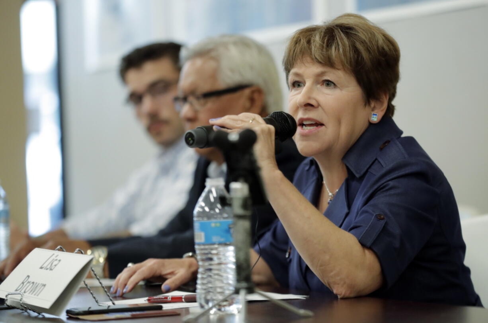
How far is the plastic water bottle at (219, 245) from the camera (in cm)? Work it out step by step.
Edges: (212, 178), (218, 312)
Physical size across the view ≈ 22.1 cm
Size in pixels = √((218 - 212)² + (312 - 178)²) = 134 px
Focal length ≈ 2350 px
Depth = focal length · physical size / size in pixels = 2350 · 22.1 / 134 = 387.6 cm
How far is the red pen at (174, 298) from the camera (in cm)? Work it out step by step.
Edges: (146, 299), (196, 298)
Physical size across the view ≈ 8.2 cm
Size in pixels = √((196 - 146)² + (299 - 298)²) = 50 px
Depth = focal length · physical size / size in pixels = 2350 · 8.2 / 50 = 385.4 cm
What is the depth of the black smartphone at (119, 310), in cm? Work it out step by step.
Edges: (65, 312), (161, 306)
Physical size across the view ≈ 15.7 cm
Size in pixels = √((161 - 65)² + (312 - 306)²) = 96 px
Depth = focal length · physical size / size in pixels = 2350 · 15.7 / 96 = 384.3 cm
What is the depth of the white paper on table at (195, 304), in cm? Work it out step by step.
Edges: (115, 303), (295, 294)
Physical size across the view ≈ 30.0 cm
Size in pixels = √((295 - 115)² + (303 - 294)²) = 180 px
Depth = focal length · physical size / size in pixels = 2350 · 30.0 / 180 = 391.7 cm
